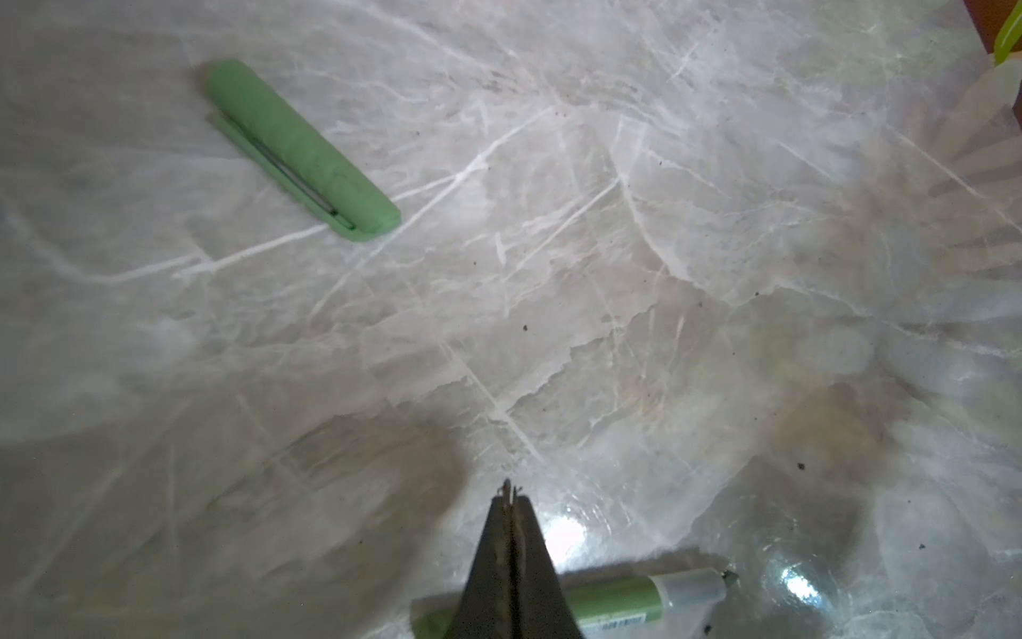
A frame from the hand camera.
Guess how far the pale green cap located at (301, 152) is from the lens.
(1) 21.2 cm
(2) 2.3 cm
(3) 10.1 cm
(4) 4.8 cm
(3)

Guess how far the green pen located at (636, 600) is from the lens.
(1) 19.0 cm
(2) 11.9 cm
(2)

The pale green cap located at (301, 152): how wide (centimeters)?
1.9 cm

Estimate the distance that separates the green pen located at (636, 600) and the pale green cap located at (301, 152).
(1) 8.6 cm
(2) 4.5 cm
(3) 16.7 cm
(3)

